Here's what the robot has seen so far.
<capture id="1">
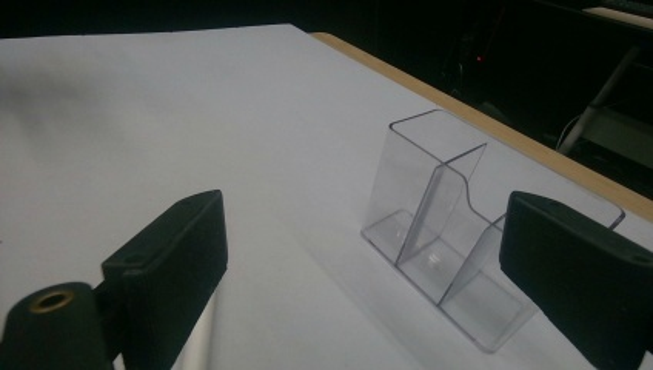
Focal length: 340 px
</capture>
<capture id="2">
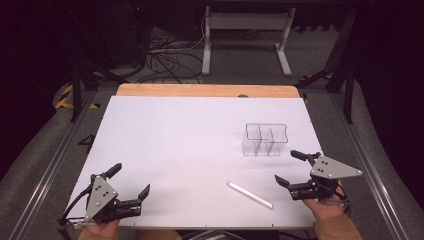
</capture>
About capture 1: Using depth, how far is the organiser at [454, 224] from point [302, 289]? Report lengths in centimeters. Roughly 11.0 centimetres in a straight line.
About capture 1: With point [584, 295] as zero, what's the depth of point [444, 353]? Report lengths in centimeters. Roughly 14.2 centimetres.
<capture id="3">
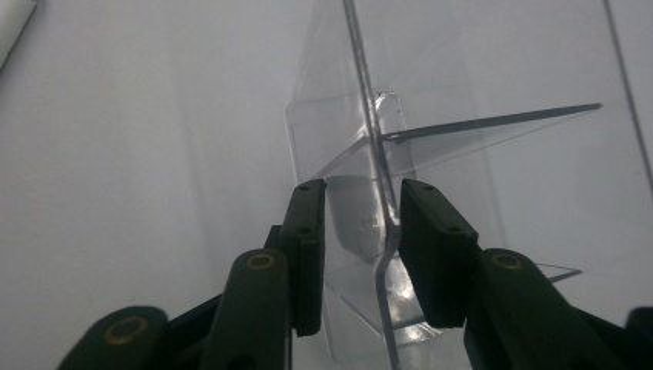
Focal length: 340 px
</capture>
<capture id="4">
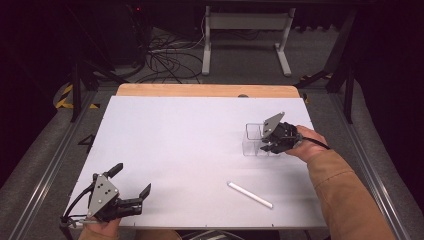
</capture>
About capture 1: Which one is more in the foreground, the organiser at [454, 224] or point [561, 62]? The organiser at [454, 224] is nearer the lens.
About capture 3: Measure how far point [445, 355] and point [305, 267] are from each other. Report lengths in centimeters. Somewhere around 14.0 centimetres.
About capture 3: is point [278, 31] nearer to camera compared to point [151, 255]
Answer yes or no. No
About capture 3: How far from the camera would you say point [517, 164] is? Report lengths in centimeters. 19.4 centimetres, roughly.
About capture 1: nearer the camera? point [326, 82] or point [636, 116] The closer one is point [326, 82].
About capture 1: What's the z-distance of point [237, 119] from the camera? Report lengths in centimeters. It's roughly 39.6 centimetres from the lens.
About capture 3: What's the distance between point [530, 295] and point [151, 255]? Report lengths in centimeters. It comes to 13.9 centimetres.
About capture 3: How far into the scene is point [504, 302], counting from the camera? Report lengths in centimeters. About 5.8 centimetres.
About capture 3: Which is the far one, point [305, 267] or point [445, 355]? I'd go with point [445, 355].
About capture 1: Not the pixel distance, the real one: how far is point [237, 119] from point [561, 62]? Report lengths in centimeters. About 186.5 centimetres apart.
